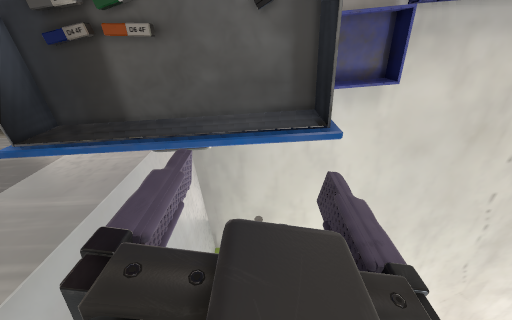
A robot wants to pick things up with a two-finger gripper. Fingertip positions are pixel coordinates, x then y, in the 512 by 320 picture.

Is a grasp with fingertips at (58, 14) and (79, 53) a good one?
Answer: Yes

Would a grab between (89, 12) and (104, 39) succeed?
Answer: No

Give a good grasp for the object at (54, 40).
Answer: [[63, 21], [77, 46]]

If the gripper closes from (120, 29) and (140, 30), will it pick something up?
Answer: No

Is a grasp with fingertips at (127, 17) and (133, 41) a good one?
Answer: Yes

